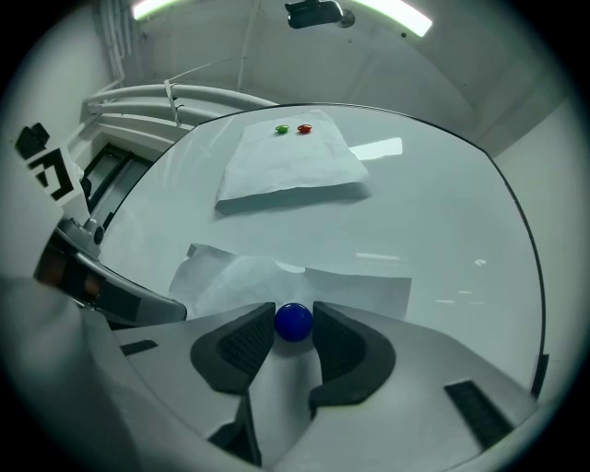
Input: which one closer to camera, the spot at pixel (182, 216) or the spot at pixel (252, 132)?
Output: spot at pixel (182, 216)
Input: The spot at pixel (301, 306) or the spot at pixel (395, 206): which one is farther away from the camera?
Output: spot at pixel (395, 206)
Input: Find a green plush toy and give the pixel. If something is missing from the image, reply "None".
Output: None
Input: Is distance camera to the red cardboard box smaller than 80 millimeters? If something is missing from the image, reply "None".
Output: None
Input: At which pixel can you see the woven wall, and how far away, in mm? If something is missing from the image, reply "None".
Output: None
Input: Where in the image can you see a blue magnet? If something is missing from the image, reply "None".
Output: (293, 321)
